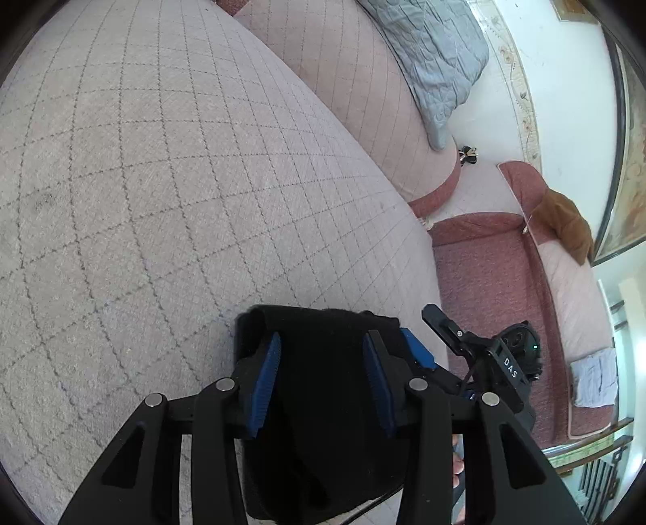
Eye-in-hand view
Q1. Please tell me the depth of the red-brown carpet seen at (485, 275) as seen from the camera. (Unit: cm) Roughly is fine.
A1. 64 cm

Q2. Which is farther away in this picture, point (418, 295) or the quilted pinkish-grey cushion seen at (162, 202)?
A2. point (418, 295)

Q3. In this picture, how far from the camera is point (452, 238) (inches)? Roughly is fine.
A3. 29 in

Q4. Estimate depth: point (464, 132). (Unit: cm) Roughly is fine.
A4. 67 cm

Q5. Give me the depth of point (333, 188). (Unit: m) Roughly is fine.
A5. 0.29 m

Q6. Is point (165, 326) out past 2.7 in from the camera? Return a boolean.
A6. true

